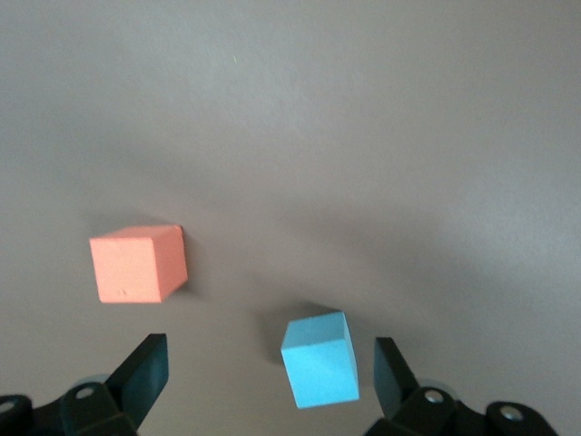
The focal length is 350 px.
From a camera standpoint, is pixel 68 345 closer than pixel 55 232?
No

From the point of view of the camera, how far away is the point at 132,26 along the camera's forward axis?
0.330 meters

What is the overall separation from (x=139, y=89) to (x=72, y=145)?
0.094 meters

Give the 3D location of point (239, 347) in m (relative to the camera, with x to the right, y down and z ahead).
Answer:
(-0.059, 0.138, 0.386)

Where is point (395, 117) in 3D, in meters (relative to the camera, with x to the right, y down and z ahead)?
(0.095, -0.097, 0.326)

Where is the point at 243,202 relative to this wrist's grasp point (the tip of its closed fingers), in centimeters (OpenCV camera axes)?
(-3.9, -8.2, 19.0)

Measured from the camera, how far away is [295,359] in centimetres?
31.8

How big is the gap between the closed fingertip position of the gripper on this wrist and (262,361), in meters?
0.241

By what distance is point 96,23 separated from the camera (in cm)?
33.2

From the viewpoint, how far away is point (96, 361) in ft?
1.331

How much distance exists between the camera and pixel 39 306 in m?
0.398

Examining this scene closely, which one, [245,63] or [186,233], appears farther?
[186,233]

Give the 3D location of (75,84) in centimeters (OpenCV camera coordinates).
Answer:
(-21.6, -13.6, 34.6)

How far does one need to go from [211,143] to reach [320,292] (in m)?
0.186

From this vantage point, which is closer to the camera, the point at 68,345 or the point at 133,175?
the point at 133,175

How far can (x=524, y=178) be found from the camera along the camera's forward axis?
0.326 metres

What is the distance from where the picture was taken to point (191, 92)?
0.337m

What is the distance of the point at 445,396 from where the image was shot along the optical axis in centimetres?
10.4

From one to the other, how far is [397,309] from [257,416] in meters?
0.203

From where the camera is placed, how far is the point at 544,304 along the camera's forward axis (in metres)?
0.346

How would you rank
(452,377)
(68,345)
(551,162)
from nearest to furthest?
1. (551,162)
2. (452,377)
3. (68,345)

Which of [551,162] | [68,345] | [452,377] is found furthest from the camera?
[68,345]

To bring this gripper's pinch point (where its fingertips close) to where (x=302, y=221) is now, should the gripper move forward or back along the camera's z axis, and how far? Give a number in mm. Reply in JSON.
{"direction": "forward", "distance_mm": 188}

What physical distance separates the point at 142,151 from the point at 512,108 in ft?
1.160

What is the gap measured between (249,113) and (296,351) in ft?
0.741

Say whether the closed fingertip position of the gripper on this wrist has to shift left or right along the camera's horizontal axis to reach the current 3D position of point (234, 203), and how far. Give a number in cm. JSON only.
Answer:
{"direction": "left", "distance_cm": 4.9}

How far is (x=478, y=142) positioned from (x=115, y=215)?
0.368 m
